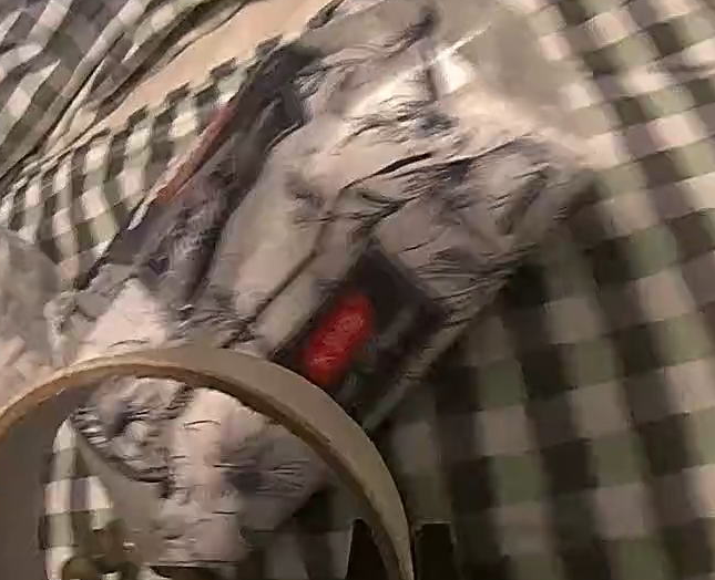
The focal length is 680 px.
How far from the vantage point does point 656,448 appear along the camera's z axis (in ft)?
0.38

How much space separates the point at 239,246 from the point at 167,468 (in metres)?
0.05

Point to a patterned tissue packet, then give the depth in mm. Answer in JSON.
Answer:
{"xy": [355, 244], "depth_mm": 134}

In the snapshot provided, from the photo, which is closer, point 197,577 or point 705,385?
point 705,385

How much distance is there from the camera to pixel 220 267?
0.421ft

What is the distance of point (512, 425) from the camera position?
0.13 metres

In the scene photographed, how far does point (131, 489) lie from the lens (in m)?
0.13

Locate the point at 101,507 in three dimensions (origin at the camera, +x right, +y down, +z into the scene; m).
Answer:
(-0.070, 0.057, 0.169)

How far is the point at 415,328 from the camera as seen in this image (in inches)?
5.06

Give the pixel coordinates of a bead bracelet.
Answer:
[133,576]

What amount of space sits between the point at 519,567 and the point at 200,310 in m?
0.08

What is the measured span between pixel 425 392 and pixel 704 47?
0.358 feet

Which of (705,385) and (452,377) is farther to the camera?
(452,377)

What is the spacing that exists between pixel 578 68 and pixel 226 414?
119 millimetres

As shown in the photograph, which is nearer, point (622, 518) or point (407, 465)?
point (622, 518)

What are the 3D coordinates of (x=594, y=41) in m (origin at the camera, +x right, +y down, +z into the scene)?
(0.060, -0.066, 0.163)

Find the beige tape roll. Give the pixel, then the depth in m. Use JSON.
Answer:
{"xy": [0, 542], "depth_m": 0.118}

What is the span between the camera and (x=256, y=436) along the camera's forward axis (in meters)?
0.13

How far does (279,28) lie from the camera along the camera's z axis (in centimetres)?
23.0

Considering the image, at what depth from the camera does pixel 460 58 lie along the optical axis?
138 mm
